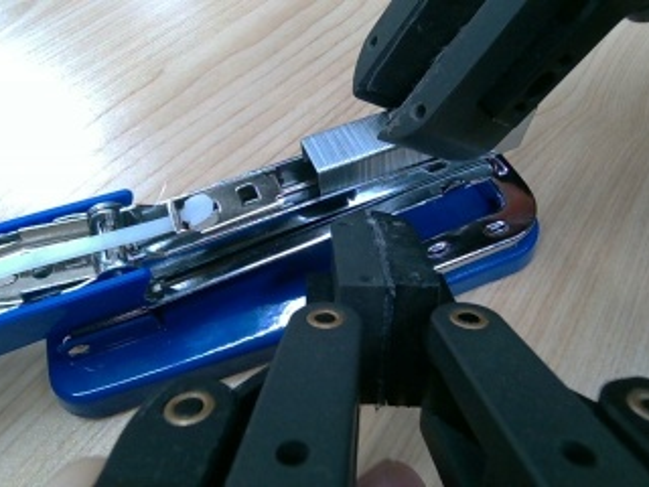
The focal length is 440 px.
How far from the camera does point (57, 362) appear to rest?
3.97 inches

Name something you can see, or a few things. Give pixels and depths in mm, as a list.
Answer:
- white pusher rod [27,260]: 91 mm

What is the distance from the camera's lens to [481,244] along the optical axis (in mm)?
113

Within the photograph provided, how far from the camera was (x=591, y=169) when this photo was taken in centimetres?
14.9

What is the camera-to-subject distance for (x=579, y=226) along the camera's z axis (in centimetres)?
13.6

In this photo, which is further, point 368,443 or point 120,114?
point 120,114

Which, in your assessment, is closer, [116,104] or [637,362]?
[637,362]

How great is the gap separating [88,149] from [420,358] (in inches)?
5.59

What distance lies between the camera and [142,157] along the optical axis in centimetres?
15.3

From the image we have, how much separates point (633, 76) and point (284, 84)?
0.462 feet

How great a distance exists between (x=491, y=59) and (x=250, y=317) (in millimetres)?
75

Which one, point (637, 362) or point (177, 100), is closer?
point (637, 362)

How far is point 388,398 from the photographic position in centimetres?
6.7

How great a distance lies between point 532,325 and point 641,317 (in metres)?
0.031

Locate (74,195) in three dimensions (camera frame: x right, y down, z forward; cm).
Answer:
(-8.2, -1.6, 14.3)

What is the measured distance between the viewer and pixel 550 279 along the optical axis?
4.94 inches

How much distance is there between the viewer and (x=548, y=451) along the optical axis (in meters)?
0.040

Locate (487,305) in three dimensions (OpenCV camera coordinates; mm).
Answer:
(45, 17, 121)
